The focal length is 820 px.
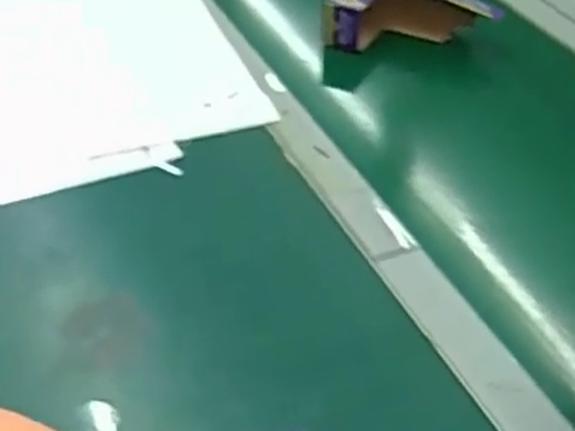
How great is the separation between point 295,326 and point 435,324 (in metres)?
0.09

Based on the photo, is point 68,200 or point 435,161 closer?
point 68,200

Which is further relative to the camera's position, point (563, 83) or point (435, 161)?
point (435, 161)

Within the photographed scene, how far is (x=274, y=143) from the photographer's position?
0.66 metres

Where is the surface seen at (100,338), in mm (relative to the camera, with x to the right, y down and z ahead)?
(-117, 78, 519)

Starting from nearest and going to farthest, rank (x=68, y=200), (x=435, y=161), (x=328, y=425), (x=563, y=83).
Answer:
1. (x=328, y=425)
2. (x=68, y=200)
3. (x=563, y=83)
4. (x=435, y=161)

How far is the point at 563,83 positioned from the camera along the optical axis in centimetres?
83.3

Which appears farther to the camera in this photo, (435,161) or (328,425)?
(435,161)

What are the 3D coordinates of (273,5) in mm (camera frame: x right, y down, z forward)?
(-27, -391, 1520)

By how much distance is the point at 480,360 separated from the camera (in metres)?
0.51

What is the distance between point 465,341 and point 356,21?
15.25 inches

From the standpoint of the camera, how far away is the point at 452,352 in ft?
1.70

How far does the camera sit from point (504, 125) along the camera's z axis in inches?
34.47

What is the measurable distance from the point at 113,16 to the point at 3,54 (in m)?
0.12

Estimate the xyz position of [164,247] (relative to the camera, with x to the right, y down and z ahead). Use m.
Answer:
(-0.088, 0.023, 0.591)

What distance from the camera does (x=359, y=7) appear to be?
2.589 ft

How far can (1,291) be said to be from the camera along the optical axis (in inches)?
21.53

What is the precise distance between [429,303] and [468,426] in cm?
9.5

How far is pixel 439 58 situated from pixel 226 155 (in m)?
0.31

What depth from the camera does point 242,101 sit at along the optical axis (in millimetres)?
730

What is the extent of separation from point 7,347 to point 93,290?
68mm

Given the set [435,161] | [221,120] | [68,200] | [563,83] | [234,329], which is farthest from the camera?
[435,161]

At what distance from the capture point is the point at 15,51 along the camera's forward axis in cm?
80.6
